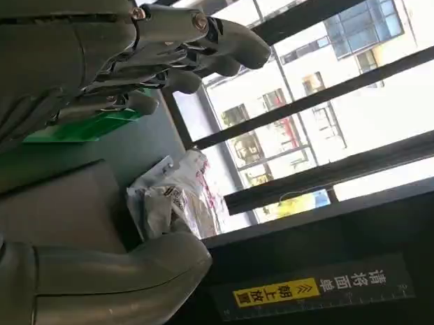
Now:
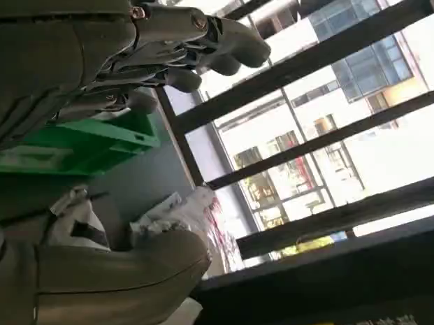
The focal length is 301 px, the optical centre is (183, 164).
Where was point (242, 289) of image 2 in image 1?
[233, 249]
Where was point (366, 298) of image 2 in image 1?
[344, 256]
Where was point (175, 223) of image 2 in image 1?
[170, 188]
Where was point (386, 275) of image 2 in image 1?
[362, 237]
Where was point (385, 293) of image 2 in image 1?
[360, 252]
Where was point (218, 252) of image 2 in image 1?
[209, 214]
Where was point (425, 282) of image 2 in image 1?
[395, 242]
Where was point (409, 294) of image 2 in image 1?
[381, 252]
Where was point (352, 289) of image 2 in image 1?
[332, 248]
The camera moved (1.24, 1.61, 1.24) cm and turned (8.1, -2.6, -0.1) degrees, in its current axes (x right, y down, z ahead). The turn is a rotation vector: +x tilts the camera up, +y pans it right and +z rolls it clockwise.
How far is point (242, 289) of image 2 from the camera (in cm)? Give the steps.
Match in image 1: (233, 249)
Lens distortion: small
With the camera's turn undone = (233, 249) rotated by (-8.1, 2.6, 0.1) degrees = (250, 298)
Shift in y = 298 - 289 = 9 px, too small to triangulate
Depth ≈ 35.4 cm
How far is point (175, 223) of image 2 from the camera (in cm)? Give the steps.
Match in image 1: (170, 188)
Lens distortion: small
With the camera's turn undone = (170, 188) rotated by (-8.1, 2.6, 0.1) degrees = (183, 232)
Shift in y = 232 - 223 = 9 px, too small to triangulate
Depth ≈ 46.7 cm
